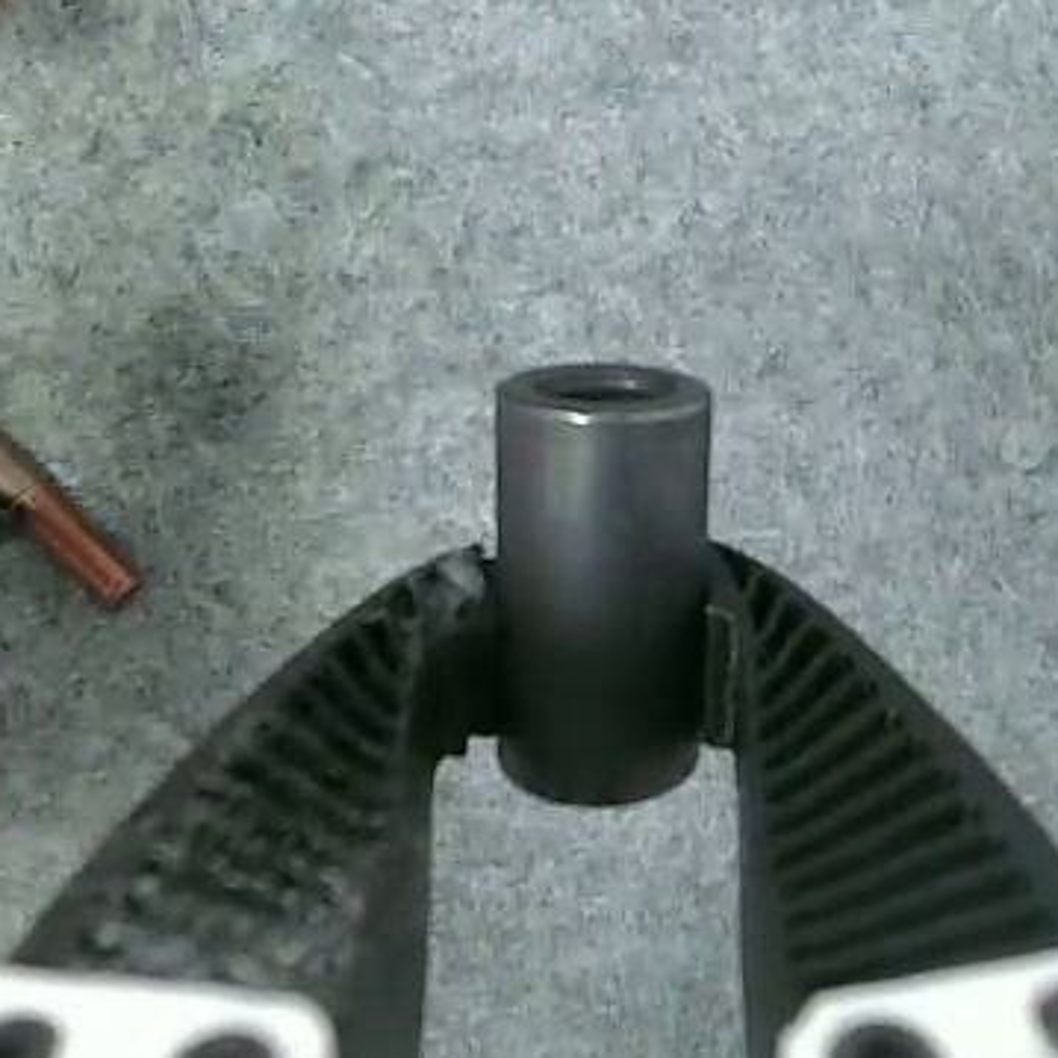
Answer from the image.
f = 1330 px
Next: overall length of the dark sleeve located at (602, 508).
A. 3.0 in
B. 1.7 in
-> B. 1.7 in
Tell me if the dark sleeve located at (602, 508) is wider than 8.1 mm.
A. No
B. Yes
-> B. Yes
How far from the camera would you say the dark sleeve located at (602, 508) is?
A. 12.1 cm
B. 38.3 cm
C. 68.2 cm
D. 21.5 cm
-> A. 12.1 cm
